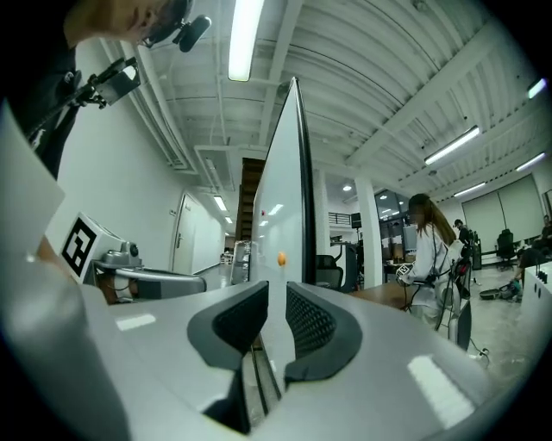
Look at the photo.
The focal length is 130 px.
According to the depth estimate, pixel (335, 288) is 1.3 m from the camera.
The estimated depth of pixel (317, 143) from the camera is 1.9 m.
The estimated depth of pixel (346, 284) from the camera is 2.0 m.
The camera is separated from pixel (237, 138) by 1.8 m.
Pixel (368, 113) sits 1.2 m from the camera.
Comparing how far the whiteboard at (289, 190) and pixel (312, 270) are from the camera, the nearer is pixel (312, 270).
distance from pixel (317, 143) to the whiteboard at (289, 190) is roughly 2.1 m
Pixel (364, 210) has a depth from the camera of 2.1 m.
